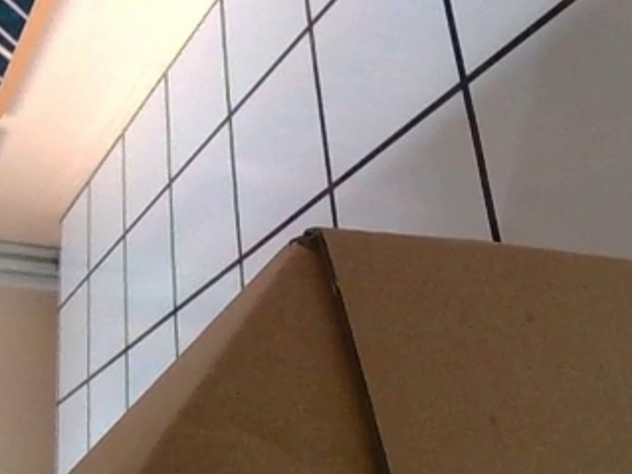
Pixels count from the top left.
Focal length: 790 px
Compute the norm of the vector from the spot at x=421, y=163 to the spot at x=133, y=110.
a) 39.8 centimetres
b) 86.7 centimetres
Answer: a
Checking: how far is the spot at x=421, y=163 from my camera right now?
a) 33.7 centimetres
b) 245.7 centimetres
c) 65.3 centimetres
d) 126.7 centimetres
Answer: a
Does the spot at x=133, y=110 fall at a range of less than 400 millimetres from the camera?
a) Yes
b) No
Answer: b
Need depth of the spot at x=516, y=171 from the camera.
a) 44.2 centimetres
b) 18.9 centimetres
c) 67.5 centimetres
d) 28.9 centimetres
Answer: d
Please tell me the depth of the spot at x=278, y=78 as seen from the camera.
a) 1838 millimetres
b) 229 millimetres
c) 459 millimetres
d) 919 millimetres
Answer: c
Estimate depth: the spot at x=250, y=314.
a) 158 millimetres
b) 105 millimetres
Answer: b
